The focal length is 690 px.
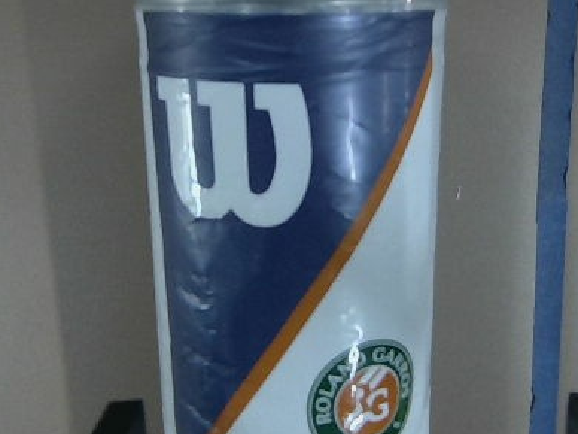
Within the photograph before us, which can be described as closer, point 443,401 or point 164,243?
point 164,243

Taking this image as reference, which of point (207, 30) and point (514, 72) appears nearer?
point (207, 30)

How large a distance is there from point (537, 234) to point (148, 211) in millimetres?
127

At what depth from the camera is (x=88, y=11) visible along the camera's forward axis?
196mm

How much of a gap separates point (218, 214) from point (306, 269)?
0.02 m

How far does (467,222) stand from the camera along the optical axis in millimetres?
225

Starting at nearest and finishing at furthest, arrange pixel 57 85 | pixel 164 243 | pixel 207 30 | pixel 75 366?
pixel 207 30, pixel 164 243, pixel 57 85, pixel 75 366

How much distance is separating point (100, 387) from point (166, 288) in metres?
0.08

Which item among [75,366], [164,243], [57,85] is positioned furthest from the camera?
[75,366]

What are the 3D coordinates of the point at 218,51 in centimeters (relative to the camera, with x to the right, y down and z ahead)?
(-1.4, -3.3, 13.6)

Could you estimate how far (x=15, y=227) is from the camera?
213 mm

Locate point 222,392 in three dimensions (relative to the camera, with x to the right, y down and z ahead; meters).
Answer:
(-0.015, 0.040, 0.160)

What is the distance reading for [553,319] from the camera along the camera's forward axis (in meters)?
0.24

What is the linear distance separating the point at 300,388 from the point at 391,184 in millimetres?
50

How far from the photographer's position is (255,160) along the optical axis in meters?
0.14

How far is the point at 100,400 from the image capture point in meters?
0.23

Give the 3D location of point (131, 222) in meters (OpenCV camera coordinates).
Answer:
(-0.049, 0.002, 0.216)

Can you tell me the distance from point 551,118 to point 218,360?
0.433ft

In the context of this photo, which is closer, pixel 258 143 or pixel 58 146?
pixel 258 143

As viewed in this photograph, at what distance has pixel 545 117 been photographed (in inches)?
8.51

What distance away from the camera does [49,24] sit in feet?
0.65

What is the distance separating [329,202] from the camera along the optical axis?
0.14 metres

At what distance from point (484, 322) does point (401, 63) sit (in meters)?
0.12
